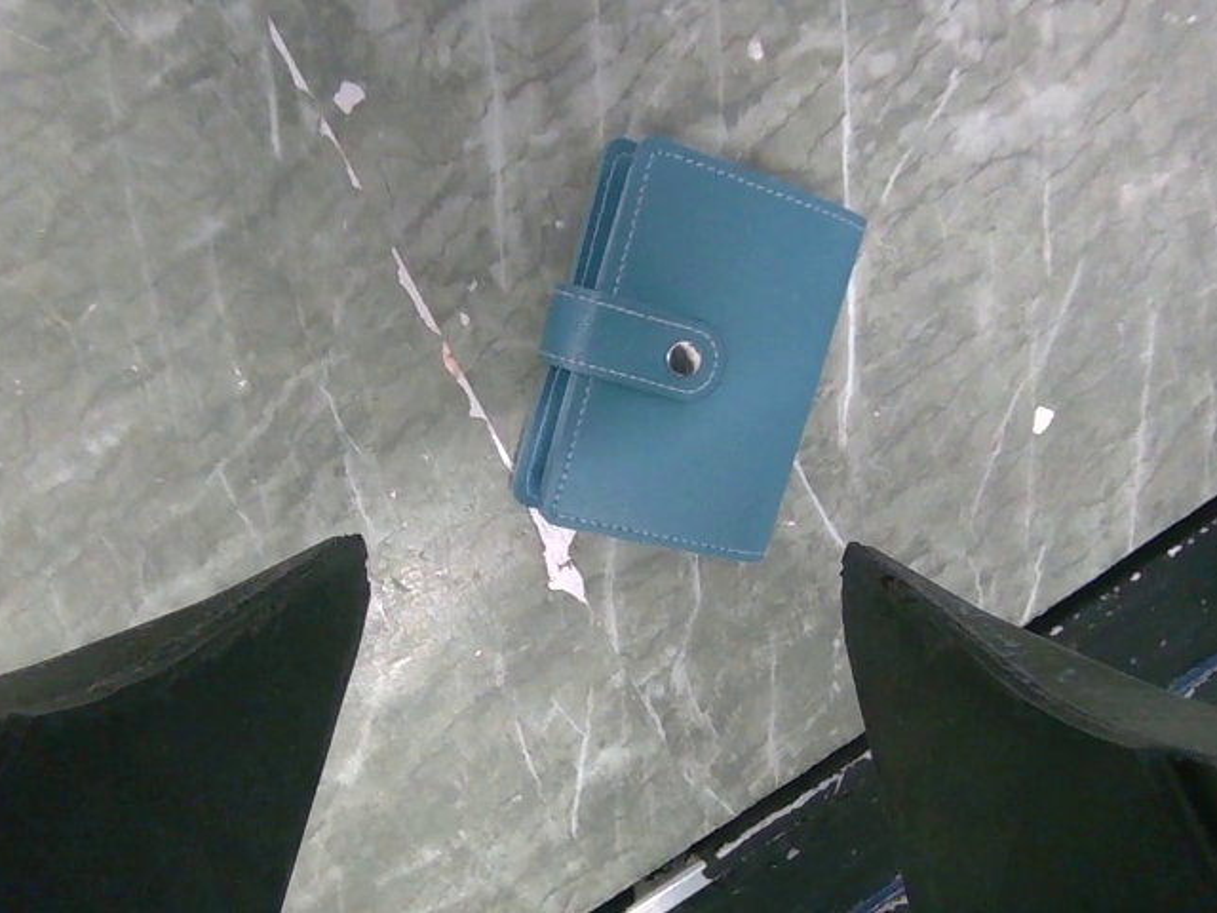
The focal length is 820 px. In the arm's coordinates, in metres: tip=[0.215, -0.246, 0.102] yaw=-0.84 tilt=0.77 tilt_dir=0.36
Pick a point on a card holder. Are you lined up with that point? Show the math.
Card holder: pixel (696, 352)
Spot straight below the gripper: (512, 471)
Gap right in the image ≈ 0.046 m
Gap up in the image ≈ 0.033 m
Image right, in the arm's axes = (cos(yaw), sin(yaw)) = (cos(-0.84), sin(-0.84)) = (0.667, -0.745)
Image up, in the arm's axes = (-sin(yaw), cos(yaw)) = (0.745, 0.667)
Move = gap right * image right + gap up * image up = 0.046 * (0.667, -0.745) + 0.033 * (0.745, 0.667) = (0.055, -0.012) m
Goal = tip + move = (0.215, -0.246) + (0.055, -0.012) = (0.270, -0.258) m
Distance to move = sqrt(0.055^2 + (-0.012)^2) = 0.056 m
Lined up (within 0.02 m)? 0.056 >= 0.02, so no
